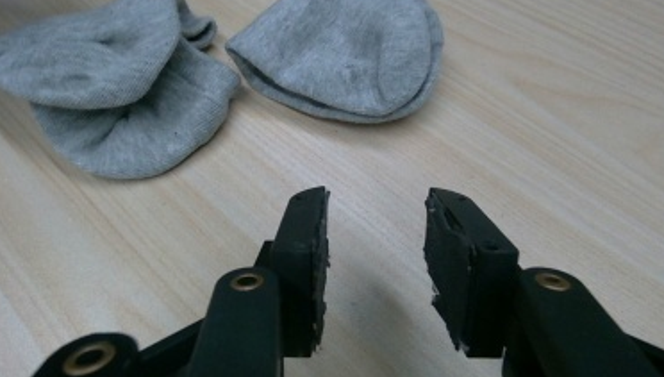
the back sock located at (341,41) depth value (millimeters) = 170
closer to camera (the point at (452,352) vs the point at (229,170)) = point at (452,352)
the point at (315,259) depth from viewpoint (millimeters) = 73
depth excess of the point at (13,22) over the point at (534,302) (millimeters) = 133
depth of the point at (579,127) (millimeters) = 164
depth to the point at (466,150) (millimeters) = 156
Euclidean distance the back sock located at (341,41) to the point at (13,22) (millimeters) = 162
